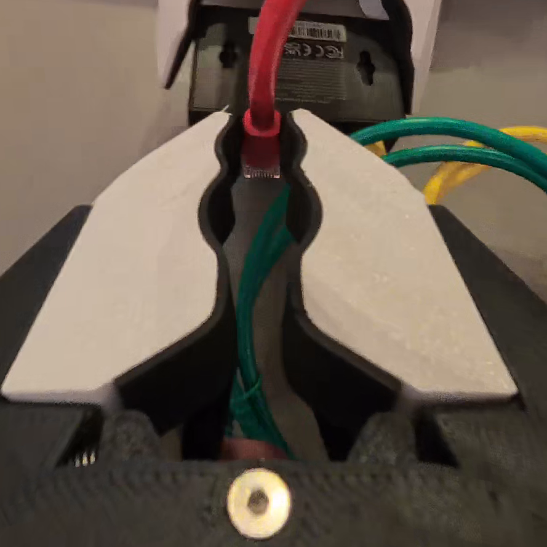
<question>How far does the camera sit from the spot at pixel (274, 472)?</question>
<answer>Measured from the camera, the spot at pixel (274, 472) is 0.057 m away.</answer>
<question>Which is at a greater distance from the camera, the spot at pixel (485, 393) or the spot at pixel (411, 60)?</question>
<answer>Checking the spot at pixel (485, 393) against the spot at pixel (411, 60), the farther from the camera turns out to be the spot at pixel (411, 60).</answer>
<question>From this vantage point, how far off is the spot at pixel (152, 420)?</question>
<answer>Along the camera's viewing axis, the spot at pixel (152, 420) is 0.075 m out.</answer>
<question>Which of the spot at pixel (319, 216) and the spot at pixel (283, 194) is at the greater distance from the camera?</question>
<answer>Between the spot at pixel (319, 216) and the spot at pixel (283, 194), the greater distance from the camera belongs to the spot at pixel (283, 194).</answer>
